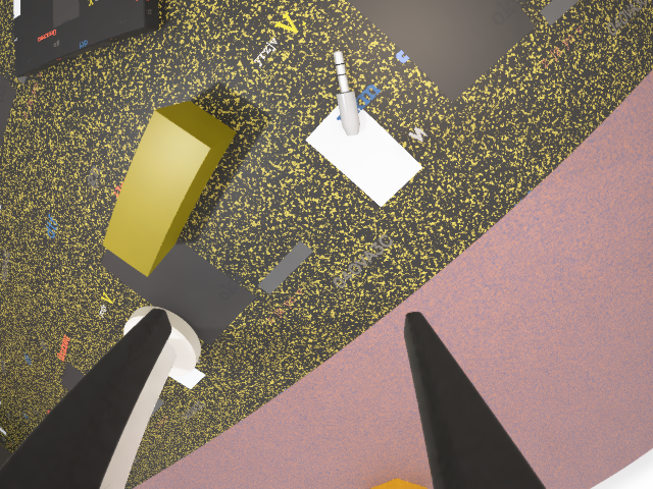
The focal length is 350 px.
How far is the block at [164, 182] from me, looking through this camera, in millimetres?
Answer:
About 215 mm
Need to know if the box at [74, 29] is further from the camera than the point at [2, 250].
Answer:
No
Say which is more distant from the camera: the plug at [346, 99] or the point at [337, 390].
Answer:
The point at [337, 390]
